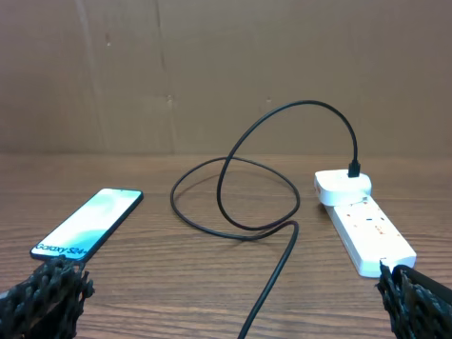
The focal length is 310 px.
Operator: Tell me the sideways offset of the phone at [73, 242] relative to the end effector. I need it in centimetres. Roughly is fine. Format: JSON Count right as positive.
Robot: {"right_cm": -21}
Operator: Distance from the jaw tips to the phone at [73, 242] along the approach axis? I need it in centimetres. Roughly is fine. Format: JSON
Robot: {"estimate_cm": 24}
